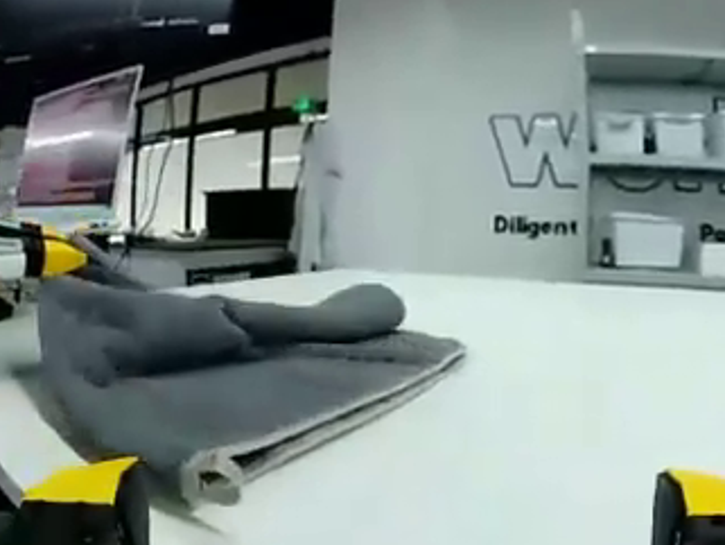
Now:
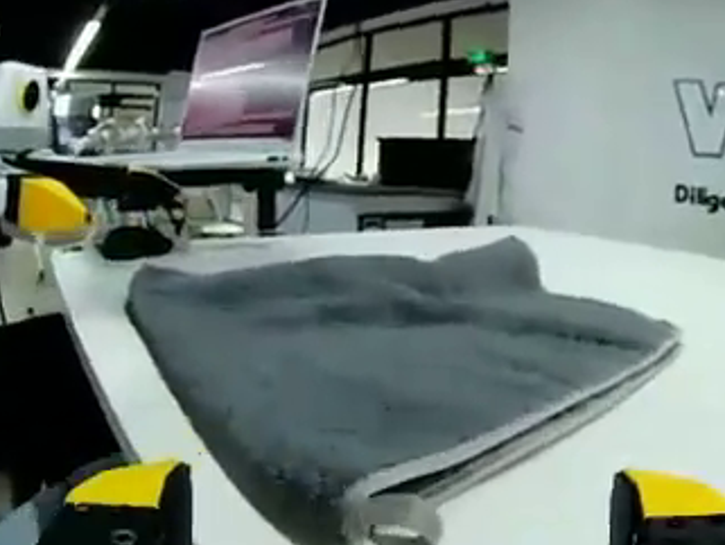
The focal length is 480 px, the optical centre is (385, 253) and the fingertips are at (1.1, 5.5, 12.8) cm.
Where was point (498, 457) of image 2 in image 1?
[296, 445]
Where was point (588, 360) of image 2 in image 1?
[374, 374]
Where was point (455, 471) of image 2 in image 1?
[261, 454]
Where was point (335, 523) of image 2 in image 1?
[178, 489]
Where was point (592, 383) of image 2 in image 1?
[377, 390]
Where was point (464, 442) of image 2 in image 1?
[270, 432]
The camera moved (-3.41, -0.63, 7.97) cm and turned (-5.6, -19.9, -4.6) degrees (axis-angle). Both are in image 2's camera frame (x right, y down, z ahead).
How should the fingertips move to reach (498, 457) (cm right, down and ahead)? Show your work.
Same point in image 1: (296, 445)
Lens distortion: too large to triangulate
Estimated depth ≈ 18.4 cm
Right of the camera ≈ 4.7 cm
Down from the camera ≈ 8.5 cm
Offset = (right, down, depth) - fingertips = (4.7, 8.5, 18.4) - (1.1, 5.5, 12.8) = (3.6, 3.0, 5.6) cm
Between the fingers? no
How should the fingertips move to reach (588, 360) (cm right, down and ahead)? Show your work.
Same point in image 1: (374, 374)
Lens distortion: too large to triangulate
Estimated depth ≈ 29.7 cm
Right of the camera ≈ 13.6 cm
Down from the camera ≈ 7.2 cm
Offset = (right, down, depth) - fingertips = (13.6, 7.2, 29.7) - (1.1, 5.5, 12.8) = (12.5, 1.7, 16.9) cm
Between the fingers? no
